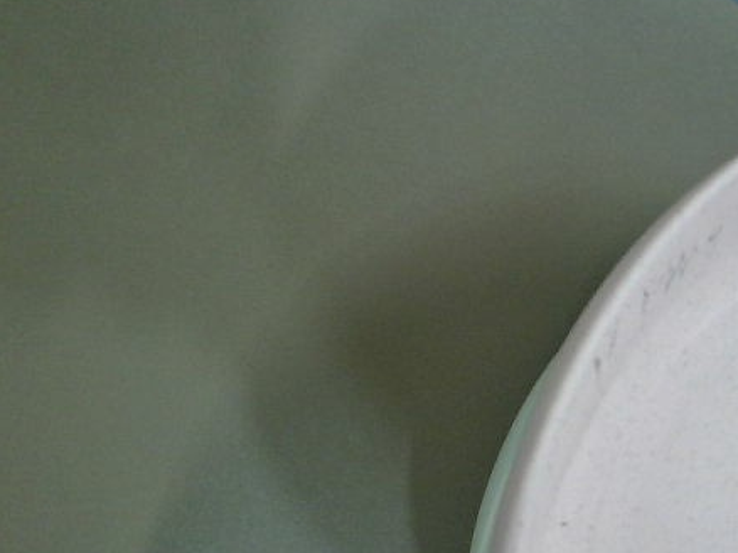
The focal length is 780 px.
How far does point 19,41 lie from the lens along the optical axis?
0.533ft

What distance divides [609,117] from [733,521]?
11.0 centimetres

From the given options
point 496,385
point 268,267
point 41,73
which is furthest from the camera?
point 496,385

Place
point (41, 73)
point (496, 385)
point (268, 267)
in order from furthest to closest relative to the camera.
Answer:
point (496, 385) → point (268, 267) → point (41, 73)

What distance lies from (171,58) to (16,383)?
7.7cm

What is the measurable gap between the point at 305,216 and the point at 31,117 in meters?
0.06

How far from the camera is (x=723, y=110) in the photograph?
221 mm

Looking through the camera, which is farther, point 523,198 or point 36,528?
point 523,198

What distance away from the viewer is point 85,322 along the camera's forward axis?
6.94 inches

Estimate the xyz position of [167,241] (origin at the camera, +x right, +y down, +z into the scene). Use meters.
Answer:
(-0.045, -0.008, 0.179)

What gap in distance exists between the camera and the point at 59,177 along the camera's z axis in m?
0.17

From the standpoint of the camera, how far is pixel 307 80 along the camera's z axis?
18.1cm

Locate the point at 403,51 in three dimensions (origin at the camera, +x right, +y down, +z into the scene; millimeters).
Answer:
(8, -54, 187)

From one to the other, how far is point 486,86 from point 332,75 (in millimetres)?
40

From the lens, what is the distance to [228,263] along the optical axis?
183 millimetres

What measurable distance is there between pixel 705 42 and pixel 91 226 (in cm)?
17.0

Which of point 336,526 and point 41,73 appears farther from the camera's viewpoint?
point 336,526

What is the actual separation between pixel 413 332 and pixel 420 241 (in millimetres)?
24

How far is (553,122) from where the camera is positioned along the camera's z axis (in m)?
0.20

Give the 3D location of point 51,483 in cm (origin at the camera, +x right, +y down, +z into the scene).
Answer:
(-7.0, 4.5, 18.0)

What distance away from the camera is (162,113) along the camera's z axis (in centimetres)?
17.3

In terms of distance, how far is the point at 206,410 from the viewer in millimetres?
188

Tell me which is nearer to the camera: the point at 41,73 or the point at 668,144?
the point at 41,73
